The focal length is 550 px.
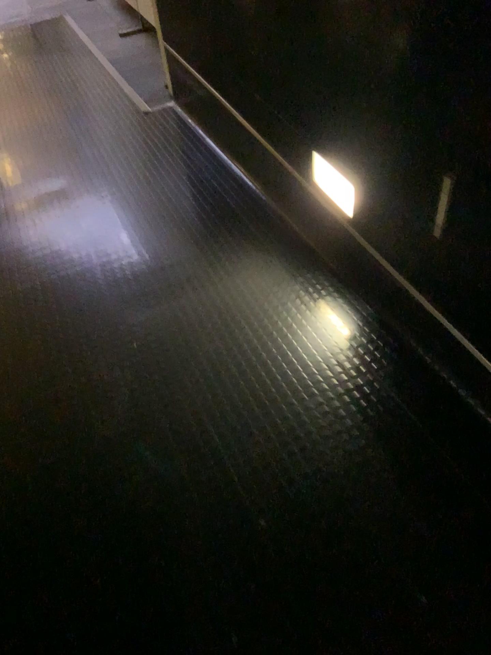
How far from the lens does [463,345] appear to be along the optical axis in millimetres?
1409

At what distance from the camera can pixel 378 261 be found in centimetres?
164

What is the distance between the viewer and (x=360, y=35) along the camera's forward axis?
1.29 meters

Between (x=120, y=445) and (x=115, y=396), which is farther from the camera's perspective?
(x=115, y=396)

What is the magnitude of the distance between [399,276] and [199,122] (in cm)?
172

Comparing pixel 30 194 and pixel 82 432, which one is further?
pixel 30 194

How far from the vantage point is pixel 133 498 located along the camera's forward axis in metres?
1.39

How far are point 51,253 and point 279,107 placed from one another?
1.09 meters

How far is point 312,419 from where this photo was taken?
150cm

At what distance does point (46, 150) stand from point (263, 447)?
7.46 ft

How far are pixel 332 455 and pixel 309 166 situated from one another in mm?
1001

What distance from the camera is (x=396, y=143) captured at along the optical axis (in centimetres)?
134

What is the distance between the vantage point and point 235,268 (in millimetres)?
2025

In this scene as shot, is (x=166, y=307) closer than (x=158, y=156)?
Yes

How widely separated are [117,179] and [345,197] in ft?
4.38

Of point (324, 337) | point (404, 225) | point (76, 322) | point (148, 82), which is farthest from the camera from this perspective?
point (148, 82)

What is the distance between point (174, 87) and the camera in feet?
10.2

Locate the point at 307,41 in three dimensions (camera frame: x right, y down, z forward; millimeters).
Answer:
(176, -787, 1539)

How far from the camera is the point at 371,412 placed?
4.90ft

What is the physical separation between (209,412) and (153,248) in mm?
882

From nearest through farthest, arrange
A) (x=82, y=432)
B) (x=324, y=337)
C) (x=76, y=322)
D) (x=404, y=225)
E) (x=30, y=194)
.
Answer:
(x=404, y=225)
(x=82, y=432)
(x=324, y=337)
(x=76, y=322)
(x=30, y=194)

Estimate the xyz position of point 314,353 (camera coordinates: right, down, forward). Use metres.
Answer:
(0.22, 0.10, 1.67)

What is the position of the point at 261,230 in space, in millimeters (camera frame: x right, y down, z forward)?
(66, -362, 2191)
